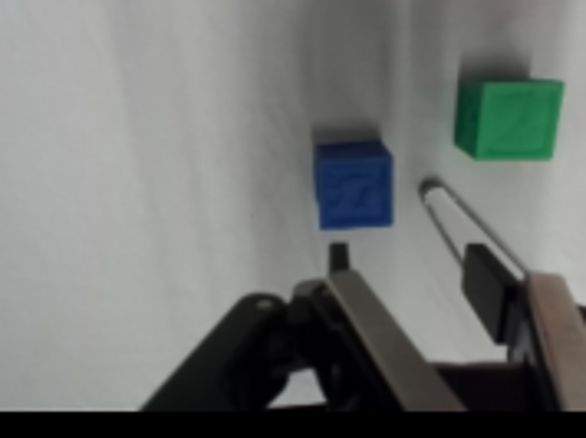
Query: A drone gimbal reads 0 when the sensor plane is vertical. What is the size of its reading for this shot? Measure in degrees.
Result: 69°
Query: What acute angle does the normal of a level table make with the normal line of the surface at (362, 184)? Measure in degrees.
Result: 1°
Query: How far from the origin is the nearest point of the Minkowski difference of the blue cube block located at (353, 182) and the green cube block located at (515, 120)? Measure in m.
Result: 0.06 m
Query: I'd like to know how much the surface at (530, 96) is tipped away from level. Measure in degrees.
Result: 4°
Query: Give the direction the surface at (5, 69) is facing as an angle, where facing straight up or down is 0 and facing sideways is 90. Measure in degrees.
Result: 0°
